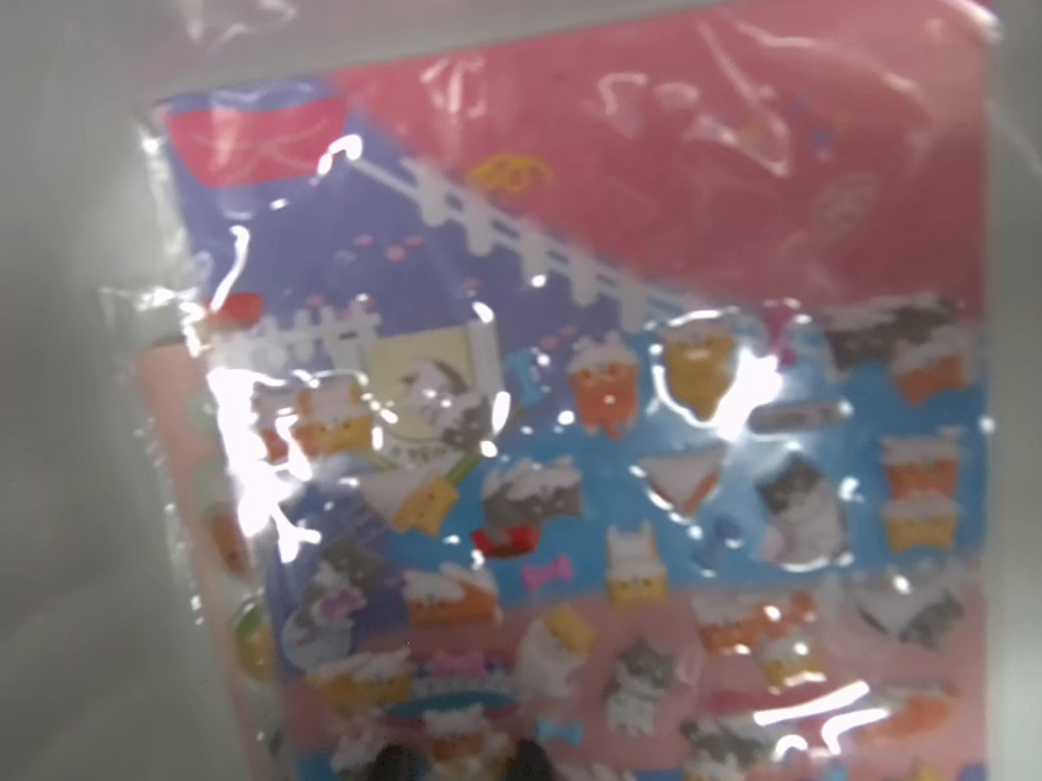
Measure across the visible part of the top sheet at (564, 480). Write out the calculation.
Physical size ~ 10.4 cm
Edge pixels: (224, 480), (984, 480)
Size in pixels = 984 - 224 = 760 px
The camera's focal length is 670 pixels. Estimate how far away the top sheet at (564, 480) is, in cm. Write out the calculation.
Distance = focal length * physical size / size in pixels = 670 * 10.4 / 760 = 9.2 cm
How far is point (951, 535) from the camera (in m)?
0.092
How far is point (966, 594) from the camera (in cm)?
9.4
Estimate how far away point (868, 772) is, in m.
0.097
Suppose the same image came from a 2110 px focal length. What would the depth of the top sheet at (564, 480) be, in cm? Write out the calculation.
Distance = focal length * physical size / size in pixels = 2110 * 10.4 / 760 = 28.9 cm
